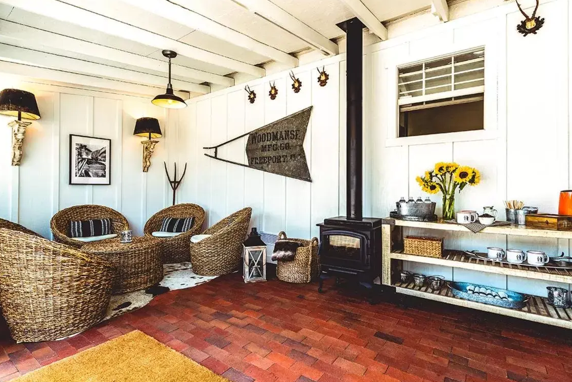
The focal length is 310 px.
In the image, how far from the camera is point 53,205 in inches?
191

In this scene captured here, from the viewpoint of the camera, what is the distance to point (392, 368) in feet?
6.68

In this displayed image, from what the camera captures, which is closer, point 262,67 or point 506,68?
point 506,68

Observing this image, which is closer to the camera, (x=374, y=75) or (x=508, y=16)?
(x=508, y=16)

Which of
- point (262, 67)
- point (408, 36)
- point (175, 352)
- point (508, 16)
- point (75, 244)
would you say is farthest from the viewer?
point (262, 67)

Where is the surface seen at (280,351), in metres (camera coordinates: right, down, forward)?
(-0.04, 1.16, 2.26)

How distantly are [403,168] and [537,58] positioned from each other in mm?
1506

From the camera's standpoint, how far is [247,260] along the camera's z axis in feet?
12.8

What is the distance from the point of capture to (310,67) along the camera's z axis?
418 centimetres

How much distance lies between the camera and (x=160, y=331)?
8.46 ft

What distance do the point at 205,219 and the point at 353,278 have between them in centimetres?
317

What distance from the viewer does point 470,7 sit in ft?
10.0

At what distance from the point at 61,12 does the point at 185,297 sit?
3.02 meters

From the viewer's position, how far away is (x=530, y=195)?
111 inches

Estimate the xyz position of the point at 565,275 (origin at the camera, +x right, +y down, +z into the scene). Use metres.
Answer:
(2.10, 0.64, 2.33)

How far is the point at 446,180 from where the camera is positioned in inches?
128

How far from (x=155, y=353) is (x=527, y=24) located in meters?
4.13

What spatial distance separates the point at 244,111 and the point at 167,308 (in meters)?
3.14

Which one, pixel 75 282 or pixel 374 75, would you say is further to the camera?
pixel 374 75

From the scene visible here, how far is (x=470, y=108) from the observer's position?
3.19m

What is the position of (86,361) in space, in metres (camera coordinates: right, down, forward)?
(-1.36, 1.16, 2.14)

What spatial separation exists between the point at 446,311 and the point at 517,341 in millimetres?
628

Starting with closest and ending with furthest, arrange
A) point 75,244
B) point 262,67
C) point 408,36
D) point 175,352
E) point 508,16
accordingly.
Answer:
point 175,352 → point 508,16 → point 408,36 → point 75,244 → point 262,67
